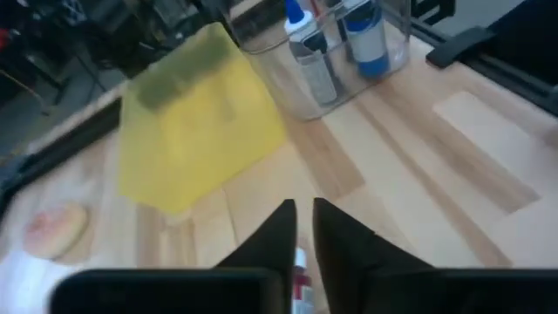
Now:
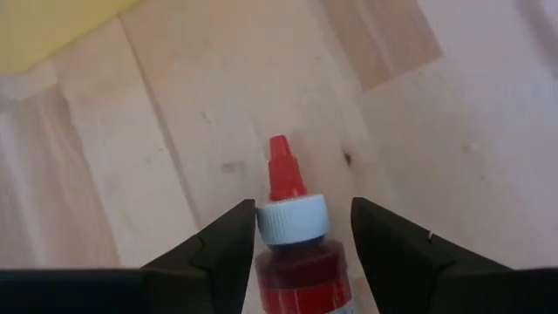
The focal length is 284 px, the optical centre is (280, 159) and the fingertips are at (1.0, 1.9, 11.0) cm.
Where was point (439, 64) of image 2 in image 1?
[364, 187]
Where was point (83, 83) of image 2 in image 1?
[202, 215]
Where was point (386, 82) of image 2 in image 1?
[339, 198]
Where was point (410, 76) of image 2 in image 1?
[350, 194]
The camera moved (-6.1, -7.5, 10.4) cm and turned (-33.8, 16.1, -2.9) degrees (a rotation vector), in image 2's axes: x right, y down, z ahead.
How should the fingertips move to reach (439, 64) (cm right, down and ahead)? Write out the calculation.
Same point in image 1: (364, 187)
Lens distortion: small
Corrected for the turn = (364, 187) rotated by (33.8, -16.1, 2.9) degrees = (288, 11)
Shift in x = 288 - 439 = -151 px
Pixels from centre = 288 - 280 = 8 px
Depth = (focal length * move right - pixels from centre * move ahead) / shift = (284 * (-6.1) - 8 * 10.4) / (-151) = (-1732.4 - 83.2) / (-151) = -1815.6 / (-151) = 12.0 cm
Right of the camera = (x - centre x) * depth / focal length = (439 - 280) * 12.0 / 284 = 6.7 cm
Down from the camera = (y - centre y) * depth / focal length = (64 - 159) * 12.0 / 284 = -4.0 cm
Offset = (right, down, depth) - fingertips = (6.7, -4.0, 12.0) - (1.0, 1.9, 11.0) = (5.7, -5.9, 1.0) cm
Would the fingertips close on that exact spot? no
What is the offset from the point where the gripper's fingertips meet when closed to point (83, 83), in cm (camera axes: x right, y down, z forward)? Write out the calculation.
Same point in image 1: (202, 215)
Lens distortion: small
Corrected for the turn = (202, 215) rotated by (33.8, -16.1, 2.9) degrees = (96, 27)
Shift in y = 27 - 83 = -56 px
Pixels from centre = 27 - 159 = -132 px
Depth = (focal length * move down - pixels from centre * move ahead) / shift = (284 * (-7.5) - (-132) * 10.4) / (-56) = (-2130 - (-1372.8)) / (-56) = -757.2 / (-56) = 13.5 cm
Right of the camera ≈ -9.5 cm
Down from the camera ≈ -3.7 cm
Offset = (right, down, depth) - fingertips = (-9.5, -3.7, 13.5) - (1.0, 1.9, 11.0) = (-10.5, -5.6, 2.5) cm
Would the fingertips close on that exact spot? no
